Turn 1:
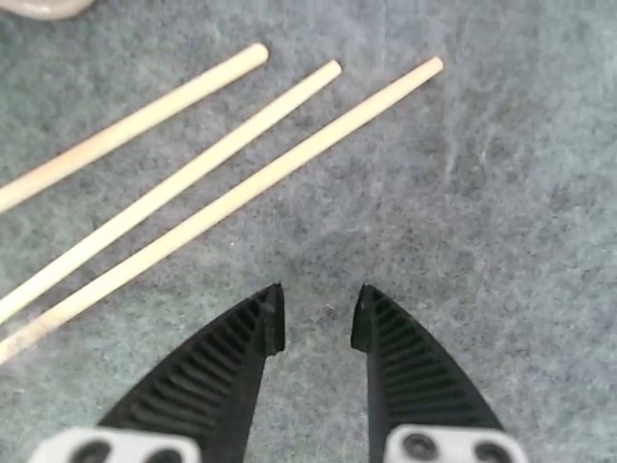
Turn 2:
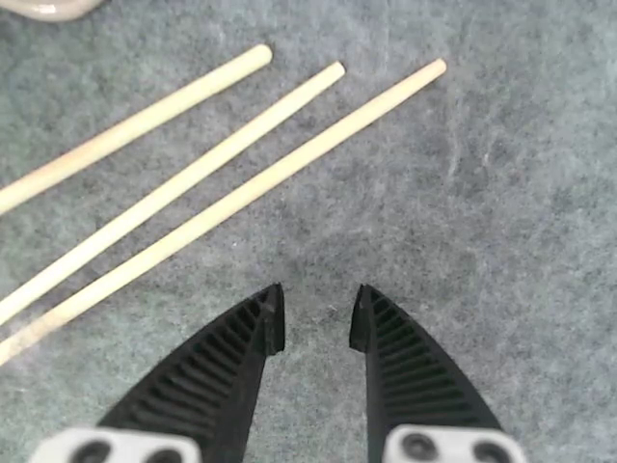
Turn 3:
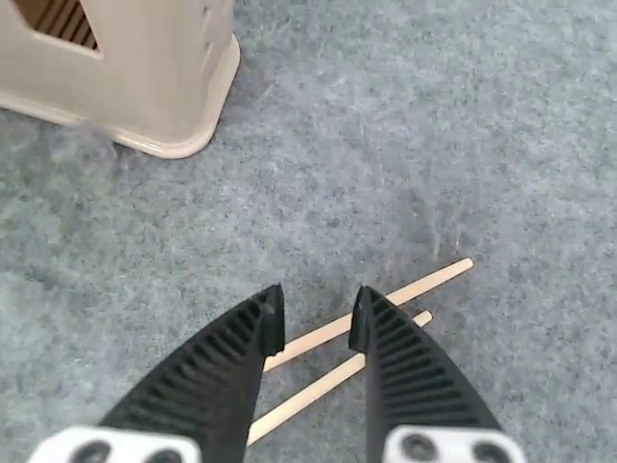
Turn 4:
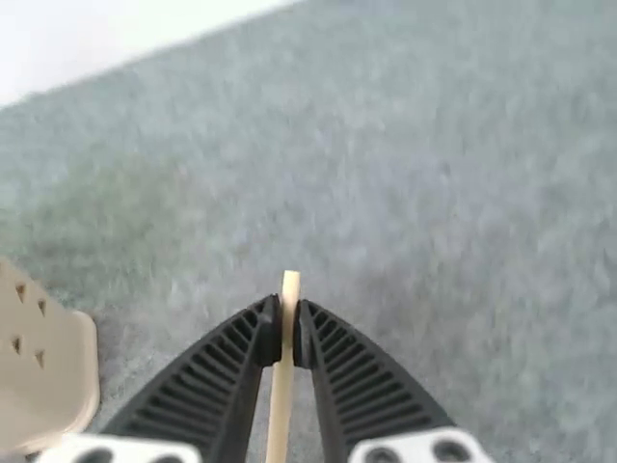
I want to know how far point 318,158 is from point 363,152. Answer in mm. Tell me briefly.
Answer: I get 30 mm.
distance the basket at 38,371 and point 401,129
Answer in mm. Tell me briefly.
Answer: ~245 mm
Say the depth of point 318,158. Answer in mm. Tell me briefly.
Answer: Roughly 289 mm.
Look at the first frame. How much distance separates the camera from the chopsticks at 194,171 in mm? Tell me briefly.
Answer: About 132 mm.
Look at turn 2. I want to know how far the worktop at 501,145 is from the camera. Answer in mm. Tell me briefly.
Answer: Roughly 140 mm.
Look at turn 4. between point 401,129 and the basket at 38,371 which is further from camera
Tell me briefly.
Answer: Point 401,129 lies farther out.
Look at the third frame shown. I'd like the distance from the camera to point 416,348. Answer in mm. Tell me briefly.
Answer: About 103 mm.
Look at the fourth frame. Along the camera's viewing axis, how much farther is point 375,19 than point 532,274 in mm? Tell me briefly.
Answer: Approximately 138 mm.
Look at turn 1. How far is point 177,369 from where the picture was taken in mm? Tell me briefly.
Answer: 94 mm or so.
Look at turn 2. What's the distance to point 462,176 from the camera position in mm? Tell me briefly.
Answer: 140 mm or so.
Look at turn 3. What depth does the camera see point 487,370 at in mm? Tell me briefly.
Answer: I'd estimate 184 mm.
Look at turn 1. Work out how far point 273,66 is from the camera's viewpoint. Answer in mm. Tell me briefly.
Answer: 131 mm.
